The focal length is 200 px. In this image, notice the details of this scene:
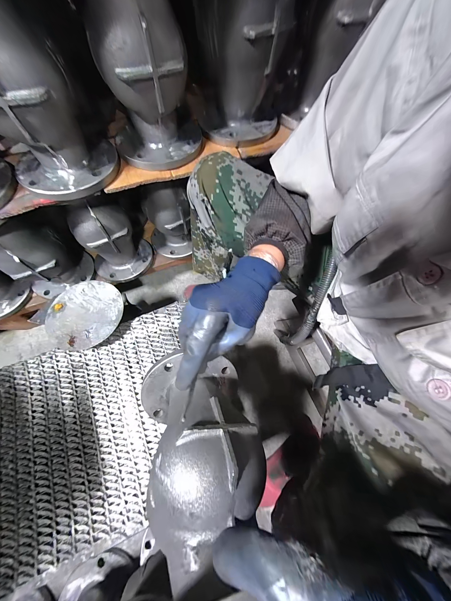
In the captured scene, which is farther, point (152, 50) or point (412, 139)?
point (152, 50)

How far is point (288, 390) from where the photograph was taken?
623 millimetres

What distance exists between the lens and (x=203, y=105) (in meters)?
0.453

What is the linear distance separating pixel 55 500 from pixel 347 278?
61.7 cm

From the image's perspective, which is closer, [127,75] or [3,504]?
[127,75]

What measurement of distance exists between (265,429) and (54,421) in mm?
507

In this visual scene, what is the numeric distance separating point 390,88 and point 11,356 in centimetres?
101.1

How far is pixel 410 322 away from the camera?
213mm

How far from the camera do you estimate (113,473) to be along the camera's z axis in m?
0.382

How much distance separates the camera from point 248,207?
1.137 feet

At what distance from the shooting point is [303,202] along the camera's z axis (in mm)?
271

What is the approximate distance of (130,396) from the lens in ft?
1.421

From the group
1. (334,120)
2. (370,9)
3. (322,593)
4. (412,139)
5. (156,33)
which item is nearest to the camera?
(322,593)

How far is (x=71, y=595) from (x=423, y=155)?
35.67 inches

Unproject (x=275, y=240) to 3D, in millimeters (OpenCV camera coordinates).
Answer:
(66, -79, 265)

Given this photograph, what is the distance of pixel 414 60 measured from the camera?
0.140 metres

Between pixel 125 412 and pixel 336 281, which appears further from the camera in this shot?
pixel 125 412

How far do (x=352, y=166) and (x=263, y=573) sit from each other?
337 mm

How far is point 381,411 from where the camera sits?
0.270 m

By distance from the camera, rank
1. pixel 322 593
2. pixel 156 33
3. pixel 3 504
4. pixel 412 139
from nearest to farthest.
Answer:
pixel 322 593, pixel 412 139, pixel 156 33, pixel 3 504

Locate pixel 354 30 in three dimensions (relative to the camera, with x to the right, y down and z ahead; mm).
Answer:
(206, -429, 319)

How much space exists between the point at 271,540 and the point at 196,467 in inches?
3.46

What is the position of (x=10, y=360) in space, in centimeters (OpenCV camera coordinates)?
(-68.6, 19.2, 64.0)
